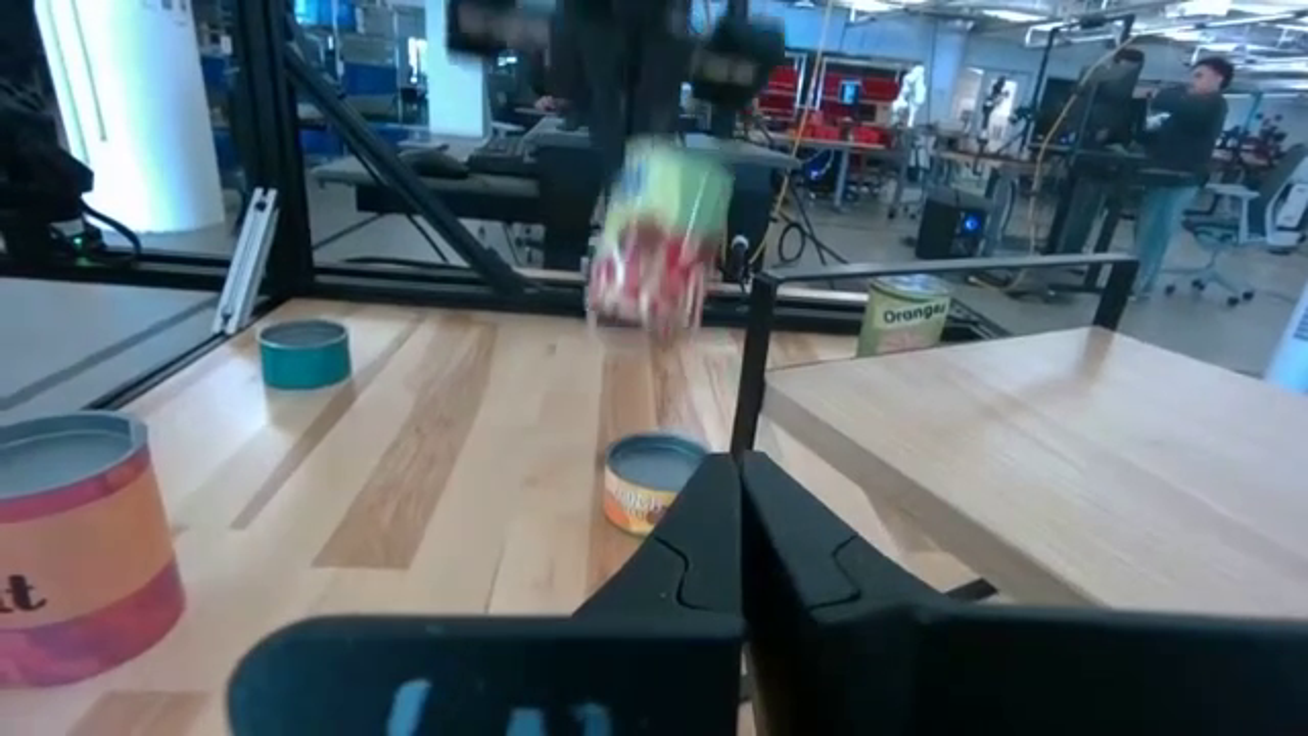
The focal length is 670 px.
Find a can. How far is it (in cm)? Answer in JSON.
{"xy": [906, 315], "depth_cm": 54.4}
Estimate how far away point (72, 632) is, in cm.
24.5
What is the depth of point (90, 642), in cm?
25.0
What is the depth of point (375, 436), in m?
0.443
